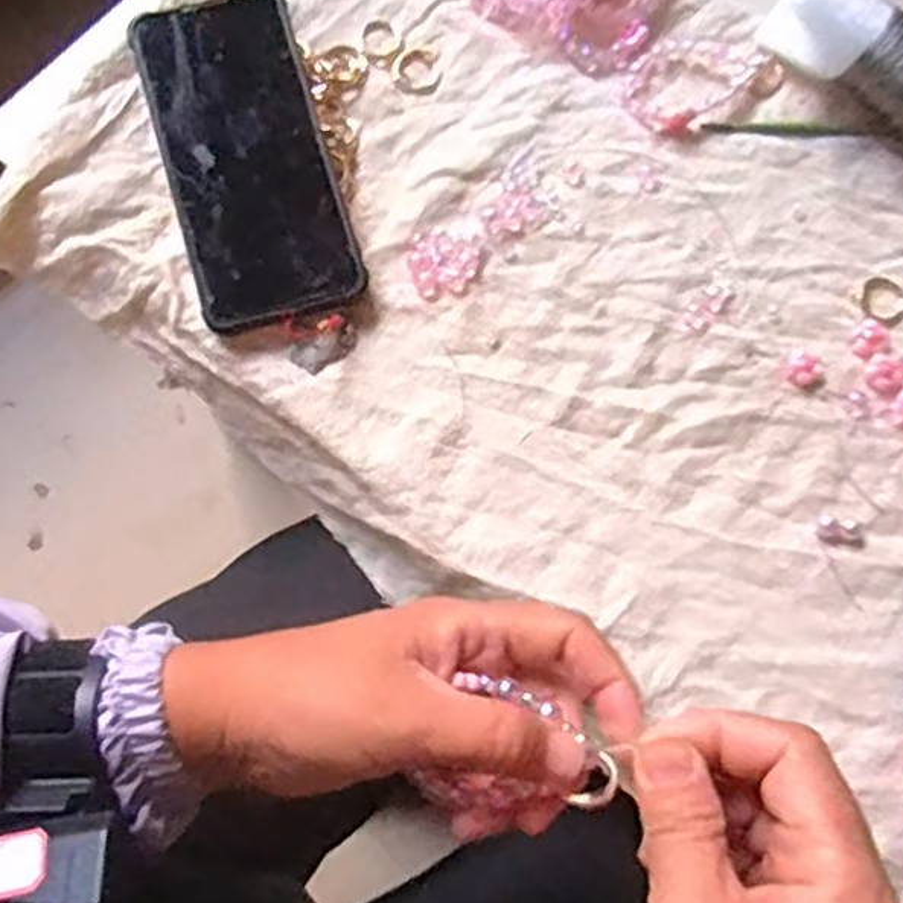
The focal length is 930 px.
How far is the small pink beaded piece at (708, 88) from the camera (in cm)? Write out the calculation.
Edges: (633, 118), (763, 52)
Real span ≈ 7.1 cm
Apparent span = sqrt((763 - 633)^2 + (118 - 52)^2) = 146 px
Depth = focal length * real span / apparent span = 930 * 7.1 / 146 = 45.2 cm
